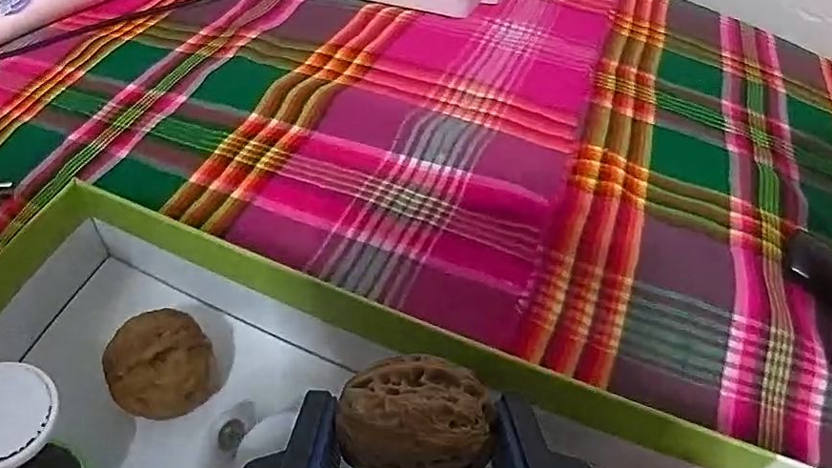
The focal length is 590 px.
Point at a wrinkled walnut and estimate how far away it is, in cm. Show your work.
Position in the image: (416, 422)
Edge pixels: (335, 423), (493, 423)
Apparent size = 493 − 335 = 158 px
Real size ≈ 2.9 cm
Depth = focal length × real size ÷ apparent size = 590 × 2.9 ÷ 158 = 10.8 cm
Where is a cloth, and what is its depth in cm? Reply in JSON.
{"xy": [460, 146], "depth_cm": 21.7}
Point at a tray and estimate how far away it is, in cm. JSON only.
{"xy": [414, 333], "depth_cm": 12.9}
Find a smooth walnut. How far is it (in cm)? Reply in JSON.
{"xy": [155, 362], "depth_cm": 13.2}
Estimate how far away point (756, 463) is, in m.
0.109
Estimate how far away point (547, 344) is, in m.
0.164
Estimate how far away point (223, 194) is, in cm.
19.8
